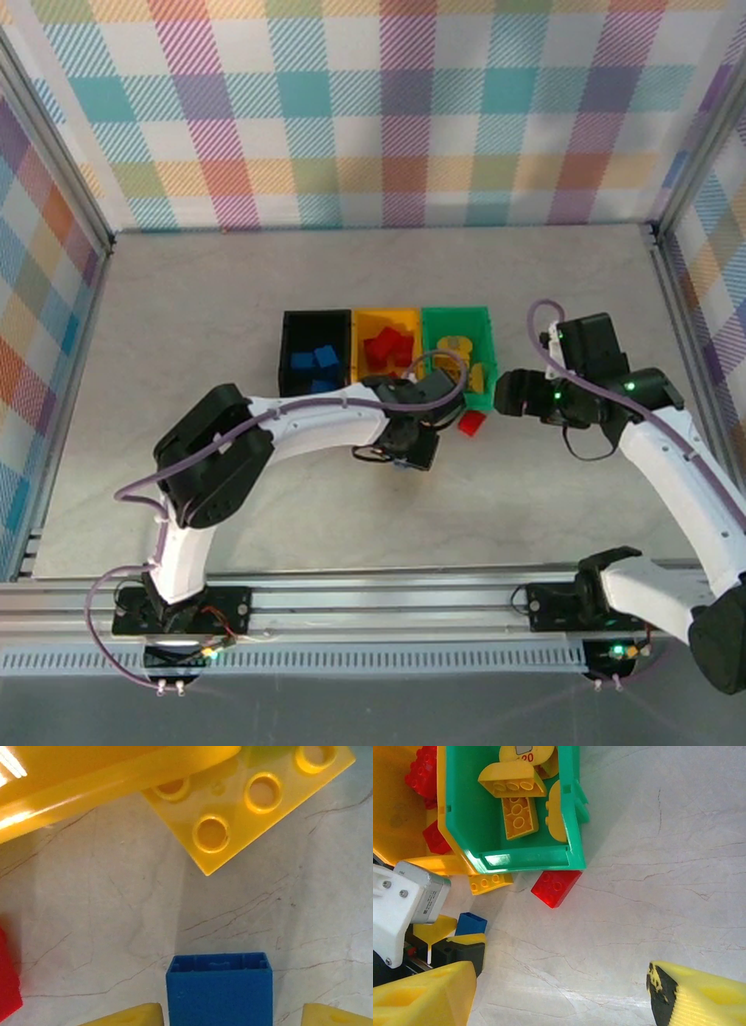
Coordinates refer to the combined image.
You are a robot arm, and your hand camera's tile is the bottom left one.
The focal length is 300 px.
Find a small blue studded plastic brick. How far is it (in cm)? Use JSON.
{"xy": [219, 1005], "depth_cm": 8.9}
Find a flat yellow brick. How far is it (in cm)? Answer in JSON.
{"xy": [249, 799], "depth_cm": 7.0}
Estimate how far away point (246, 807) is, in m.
0.074
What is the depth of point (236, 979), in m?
0.088
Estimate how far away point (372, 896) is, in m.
0.100
